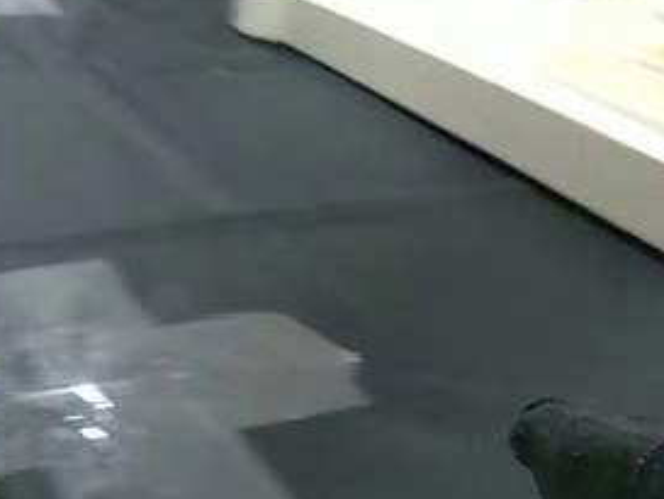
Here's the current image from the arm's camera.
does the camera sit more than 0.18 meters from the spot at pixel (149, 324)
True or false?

true

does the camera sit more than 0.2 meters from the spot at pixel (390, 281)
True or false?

true

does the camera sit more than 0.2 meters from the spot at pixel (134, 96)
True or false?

true

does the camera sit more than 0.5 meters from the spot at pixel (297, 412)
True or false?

false

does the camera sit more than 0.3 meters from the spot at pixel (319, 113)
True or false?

true

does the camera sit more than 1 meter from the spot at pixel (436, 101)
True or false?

false

